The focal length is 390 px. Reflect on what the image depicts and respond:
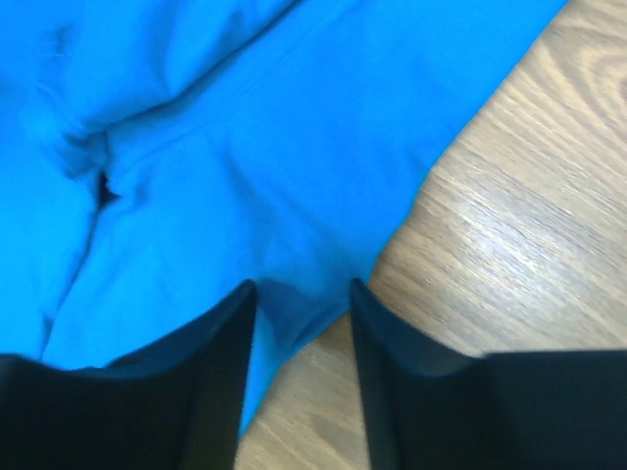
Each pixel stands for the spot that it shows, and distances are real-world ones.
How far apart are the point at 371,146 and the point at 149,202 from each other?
95mm

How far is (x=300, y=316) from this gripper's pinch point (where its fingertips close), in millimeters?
14

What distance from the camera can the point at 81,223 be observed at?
0.171 m

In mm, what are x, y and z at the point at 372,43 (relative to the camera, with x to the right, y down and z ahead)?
(20, -67, 132)

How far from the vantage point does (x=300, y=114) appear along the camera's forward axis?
141 mm

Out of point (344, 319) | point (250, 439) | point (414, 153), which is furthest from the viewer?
point (250, 439)

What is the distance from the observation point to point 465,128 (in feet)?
0.448

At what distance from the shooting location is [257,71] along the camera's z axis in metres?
0.143

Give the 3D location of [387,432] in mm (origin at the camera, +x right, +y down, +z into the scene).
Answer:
(13, 34, 67)

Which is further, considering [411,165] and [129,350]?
[129,350]

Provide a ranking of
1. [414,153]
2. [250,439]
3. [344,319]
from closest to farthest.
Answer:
[414,153] → [344,319] → [250,439]

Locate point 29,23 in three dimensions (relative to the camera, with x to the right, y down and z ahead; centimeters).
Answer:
(-12.3, -9.3, 16.5)

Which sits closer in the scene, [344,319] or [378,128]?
[378,128]

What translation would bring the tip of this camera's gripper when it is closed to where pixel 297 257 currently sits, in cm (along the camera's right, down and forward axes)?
(-0.2, -1.2, 0.1)

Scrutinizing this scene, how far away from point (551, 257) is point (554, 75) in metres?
0.062

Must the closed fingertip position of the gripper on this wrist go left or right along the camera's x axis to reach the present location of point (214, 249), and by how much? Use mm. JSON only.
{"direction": "left", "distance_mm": 36}

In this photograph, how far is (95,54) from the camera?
140 mm

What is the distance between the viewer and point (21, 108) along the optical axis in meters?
0.171

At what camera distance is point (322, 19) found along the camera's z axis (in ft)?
0.443

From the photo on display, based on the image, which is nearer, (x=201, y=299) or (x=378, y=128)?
(x=378, y=128)

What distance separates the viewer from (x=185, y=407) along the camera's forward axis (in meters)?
0.068

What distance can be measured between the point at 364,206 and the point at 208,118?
0.069 m

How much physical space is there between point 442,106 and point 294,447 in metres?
0.156

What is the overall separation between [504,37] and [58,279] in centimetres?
20.8

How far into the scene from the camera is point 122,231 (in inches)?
6.60

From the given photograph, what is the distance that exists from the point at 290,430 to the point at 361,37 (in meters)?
0.164

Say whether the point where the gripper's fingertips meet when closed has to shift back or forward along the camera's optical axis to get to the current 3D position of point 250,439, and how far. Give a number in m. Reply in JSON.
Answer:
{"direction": "forward", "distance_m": 0.031}
